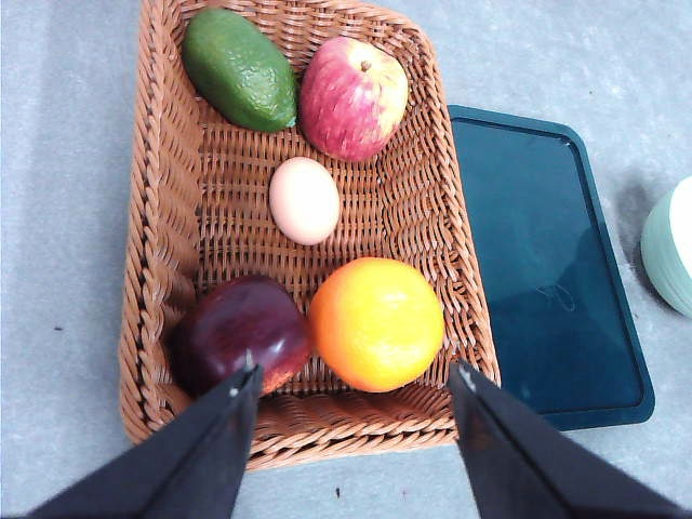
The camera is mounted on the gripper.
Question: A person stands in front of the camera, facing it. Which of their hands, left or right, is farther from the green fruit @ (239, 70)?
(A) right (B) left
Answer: B

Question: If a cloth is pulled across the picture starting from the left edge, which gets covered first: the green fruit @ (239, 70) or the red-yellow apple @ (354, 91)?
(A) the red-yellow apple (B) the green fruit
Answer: B

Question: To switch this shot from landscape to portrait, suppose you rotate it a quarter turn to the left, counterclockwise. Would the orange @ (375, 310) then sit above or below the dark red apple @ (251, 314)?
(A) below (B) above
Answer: B

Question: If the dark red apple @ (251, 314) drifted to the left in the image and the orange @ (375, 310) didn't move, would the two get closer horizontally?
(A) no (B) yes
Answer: A

